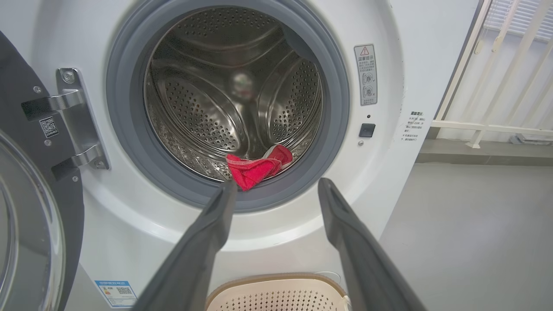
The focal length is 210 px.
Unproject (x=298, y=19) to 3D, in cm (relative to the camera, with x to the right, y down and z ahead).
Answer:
(2.7, -15.4, 24.2)

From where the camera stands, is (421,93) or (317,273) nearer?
(421,93)

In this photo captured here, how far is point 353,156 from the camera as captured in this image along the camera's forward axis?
350 mm

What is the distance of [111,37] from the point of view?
230mm

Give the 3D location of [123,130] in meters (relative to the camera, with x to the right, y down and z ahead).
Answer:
(-0.208, -0.029, 0.283)

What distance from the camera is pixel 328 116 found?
0.321m

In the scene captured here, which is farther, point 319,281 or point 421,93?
point 319,281

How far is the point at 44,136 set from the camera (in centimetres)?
21.2

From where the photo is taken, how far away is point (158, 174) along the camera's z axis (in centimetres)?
32.4

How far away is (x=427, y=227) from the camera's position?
0.793 m

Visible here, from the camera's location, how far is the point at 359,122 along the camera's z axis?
321 mm

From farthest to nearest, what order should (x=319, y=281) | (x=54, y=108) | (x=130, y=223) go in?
(x=319, y=281)
(x=130, y=223)
(x=54, y=108)

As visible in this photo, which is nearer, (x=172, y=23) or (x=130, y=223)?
(x=172, y=23)

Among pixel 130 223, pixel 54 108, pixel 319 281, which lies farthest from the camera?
pixel 319 281

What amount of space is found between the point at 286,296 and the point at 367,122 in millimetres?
408

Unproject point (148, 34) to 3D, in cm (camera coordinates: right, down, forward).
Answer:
(-14.4, -13.3, 23.3)

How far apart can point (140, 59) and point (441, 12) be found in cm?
37.2

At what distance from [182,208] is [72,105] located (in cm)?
21.1

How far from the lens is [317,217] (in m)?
0.402

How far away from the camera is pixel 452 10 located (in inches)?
9.54

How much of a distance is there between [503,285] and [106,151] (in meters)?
1.050

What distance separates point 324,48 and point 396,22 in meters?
0.089

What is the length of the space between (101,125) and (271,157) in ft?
0.930
